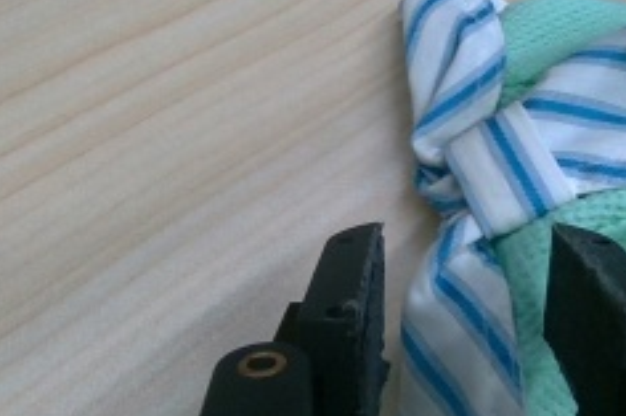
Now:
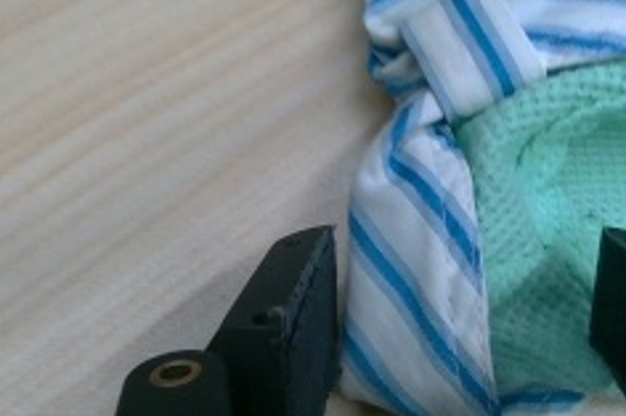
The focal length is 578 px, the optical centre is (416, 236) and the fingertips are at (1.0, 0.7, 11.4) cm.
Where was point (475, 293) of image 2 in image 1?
[516, 404]
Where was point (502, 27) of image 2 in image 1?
[534, 155]
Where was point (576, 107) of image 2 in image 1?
[602, 225]
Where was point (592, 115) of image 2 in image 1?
[617, 231]
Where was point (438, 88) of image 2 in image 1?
[477, 209]
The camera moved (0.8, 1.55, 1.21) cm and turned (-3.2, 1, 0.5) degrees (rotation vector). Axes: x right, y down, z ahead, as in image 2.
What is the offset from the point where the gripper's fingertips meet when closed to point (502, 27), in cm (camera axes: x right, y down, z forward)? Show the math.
Match in image 1: (534, 155)
Lens distortion: small
With the camera's turn undone = (534, 155) rotated by (3.2, -1, -0.5) degrees = (524, 121)
Shift in y = 121 - 27 = 94 px
Pixels from centre = 121 - 236 = -115 px
Depth = (focal length · move down - pixels from centre · move ahead) / shift = (578 · 1.55 - (-115) · 1.21) / 94 = (895.9 - (-139.15)) / 94 = 1035.05 / 94 = 11.0 cm
Right of the camera = (x - centre x) · depth / focal length = (502 - 416) · 11.0 / 578 = 1.6 cm
Down from the camera = (y - centre y) · depth / focal length = (27 - 236) · 11.0 / 578 = -4.0 cm
From the fingertips = (right, down, depth) - fingertips = (1.6, -4.0, 11.0) - (1.0, 0.7, 11.4) = (0.6, -4.7, -0.4) cm
If I closed now, would that point be between the fingertips? no
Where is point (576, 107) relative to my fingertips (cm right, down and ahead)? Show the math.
Match in image 1: (602, 225)
Lens distortion: small
With the camera's turn undone = (602, 225) rotated by (3.2, -1, -0.5) degrees = (591, 191)
Shift in y = 191 - 107 = 84 px
Pixels from centre = 191 - 236 = -45 px
Depth = (focal length · move down - pixels from centre · move ahead) / shift = (578 · 1.55 - (-45) · 1.21) / 84 = (895.9 - (-54.45)) / 84 = 950.35 / 84 = 11.3 cm
Right of the camera = (x - centre x) · depth / focal length = (576 - 416) · 11.3 / 578 = 3.1 cm
Down from the camera = (y - centre y) · depth / focal length = (107 - 236) · 11.3 / 578 = -2.5 cm
From the fingertips = (right, down, depth) - fingertips = (3.1, -2.5, 11.3) - (1.0, 0.7, 11.4) = (2.1, -3.2, -0.1) cm
If I closed now, would that point be between the fingertips? no
